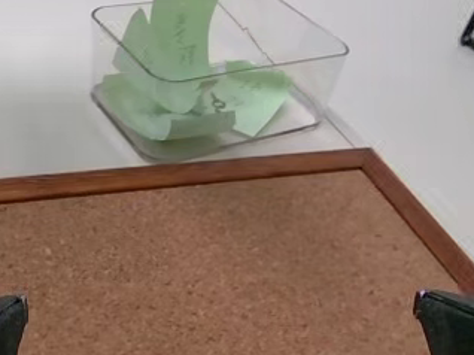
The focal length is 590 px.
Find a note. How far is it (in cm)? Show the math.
Position in the image: (122, 99)
Opposite edges: (100, 94), (214, 133)
Size in the image = sqrt((214 - 100)**2 + (133 - 94)**2) = 120 px
Actual size ~ 7.4 cm
Depth = focal length * actual size / size in the image = 590 * 7.4 / 120 = 36.4 cm
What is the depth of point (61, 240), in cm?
27.9
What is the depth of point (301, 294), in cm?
27.5
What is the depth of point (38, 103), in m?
0.378
